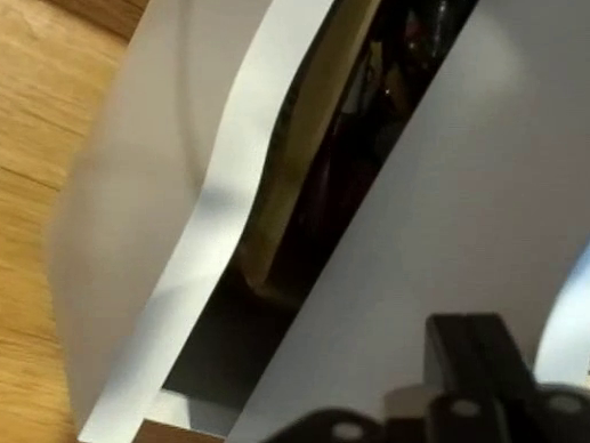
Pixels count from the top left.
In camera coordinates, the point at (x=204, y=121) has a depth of 24.7 cm.
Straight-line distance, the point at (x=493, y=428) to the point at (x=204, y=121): 15.2 cm.
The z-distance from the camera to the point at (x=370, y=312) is 22.2 cm.
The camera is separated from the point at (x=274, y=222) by 27.9 cm.
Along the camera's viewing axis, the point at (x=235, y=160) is 23.8 cm out.
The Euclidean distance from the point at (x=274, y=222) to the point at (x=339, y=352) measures 6.5 cm.
